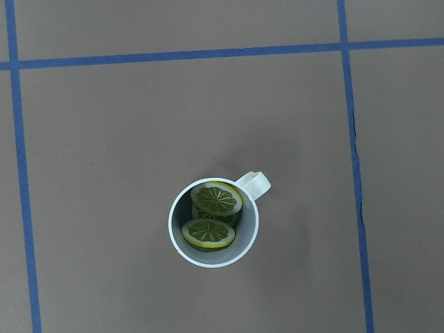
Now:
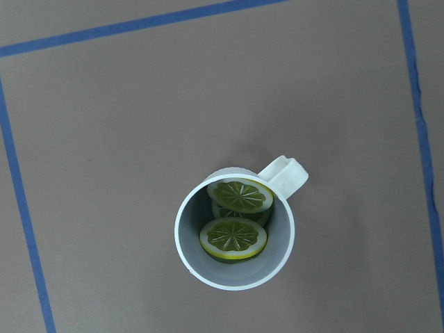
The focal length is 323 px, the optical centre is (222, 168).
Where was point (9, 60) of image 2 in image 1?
[30, 72]
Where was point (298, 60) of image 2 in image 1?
[268, 100]
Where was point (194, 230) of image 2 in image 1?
[178, 226]
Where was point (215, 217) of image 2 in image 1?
[193, 218]
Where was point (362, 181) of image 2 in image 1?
[310, 197]
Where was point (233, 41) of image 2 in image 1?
[219, 80]
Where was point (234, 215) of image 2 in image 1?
[209, 217]
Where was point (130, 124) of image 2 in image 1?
[130, 136]
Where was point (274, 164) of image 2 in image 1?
[245, 176]
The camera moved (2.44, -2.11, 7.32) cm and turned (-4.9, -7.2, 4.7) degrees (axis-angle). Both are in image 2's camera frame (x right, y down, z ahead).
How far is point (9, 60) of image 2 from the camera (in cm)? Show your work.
Match in image 1: (30, 72)
Lens distortion: small
With the camera's turn undone = (30, 72) rotated by (4.9, 7.2, -4.7) degrees = (69, 63)
Shift in x = 69 - 9 = 60 px
Pixels from centre = 69 - 222 = -153 px
Depth = (focal length * move right - pixels from centre * move ahead) / shift = (323 * 2.44 - (-153) * 7.32) / 60 = (788.12 - (-1119.96)) / 60 = 1908.08 / 60 = 31.8 cm
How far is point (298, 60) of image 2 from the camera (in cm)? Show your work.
Match in image 1: (268, 100)
Lens distortion: small
With the camera's turn undone = (268, 100) rotated by (4.9, 7.2, -4.7) degrees = (305, 63)
Shift in x = 305 - 298 = 7 px, too small to triangulate
Depth by eye ≈ 30.4 cm
